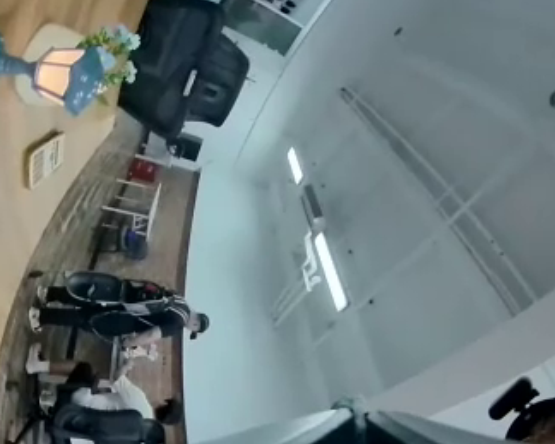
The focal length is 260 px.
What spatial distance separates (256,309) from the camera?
3.95 m

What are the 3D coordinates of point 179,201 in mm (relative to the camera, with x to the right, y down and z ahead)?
(-1806, -403, 4969)

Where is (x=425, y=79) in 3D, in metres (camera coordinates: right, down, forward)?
(2.018, -2.249, 3.330)

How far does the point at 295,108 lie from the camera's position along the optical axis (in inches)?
219.90

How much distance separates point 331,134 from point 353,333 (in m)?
3.86

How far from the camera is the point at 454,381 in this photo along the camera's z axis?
76.9cm

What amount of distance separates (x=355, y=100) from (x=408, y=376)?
470.7 centimetres

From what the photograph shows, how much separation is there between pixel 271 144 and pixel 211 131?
129.2 centimetres

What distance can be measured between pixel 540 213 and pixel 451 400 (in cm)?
198.5

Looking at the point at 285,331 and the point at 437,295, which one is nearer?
the point at 437,295

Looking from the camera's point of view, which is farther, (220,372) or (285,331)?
(285,331)

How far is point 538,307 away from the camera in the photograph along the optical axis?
1.897 feet

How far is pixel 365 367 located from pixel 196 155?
502.9 centimetres

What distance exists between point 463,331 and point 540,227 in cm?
122.3

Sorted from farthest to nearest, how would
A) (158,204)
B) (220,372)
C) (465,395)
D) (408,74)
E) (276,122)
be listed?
1. (276,122)
2. (158,204)
3. (408,74)
4. (220,372)
5. (465,395)

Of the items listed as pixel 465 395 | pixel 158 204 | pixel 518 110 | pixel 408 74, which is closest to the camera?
pixel 465 395

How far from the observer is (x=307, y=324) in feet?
12.36

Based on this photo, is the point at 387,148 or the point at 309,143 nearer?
the point at 387,148

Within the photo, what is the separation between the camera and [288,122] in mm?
5742

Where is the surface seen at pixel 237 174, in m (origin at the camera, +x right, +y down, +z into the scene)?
(-0.927, -1.098, 6.243)

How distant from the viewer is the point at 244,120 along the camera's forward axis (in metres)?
5.59

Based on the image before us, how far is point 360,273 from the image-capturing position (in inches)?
128.42

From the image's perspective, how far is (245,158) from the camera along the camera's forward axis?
6.05 meters
